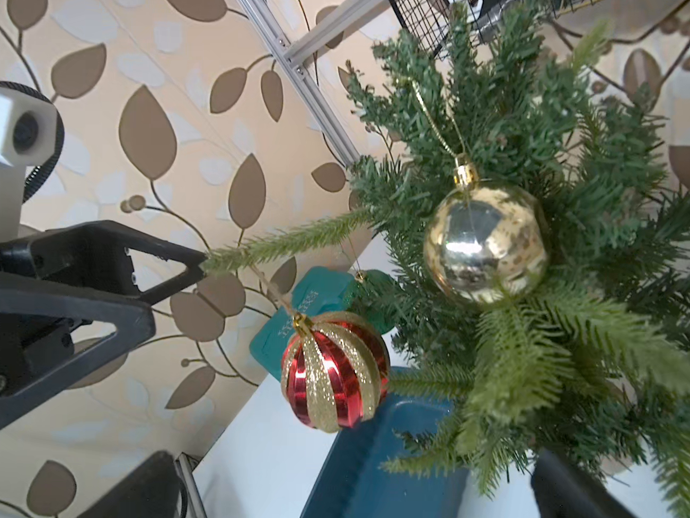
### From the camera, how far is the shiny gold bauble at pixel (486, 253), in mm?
Approximately 153 mm

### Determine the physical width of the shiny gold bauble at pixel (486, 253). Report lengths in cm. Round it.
Approximately 5 cm

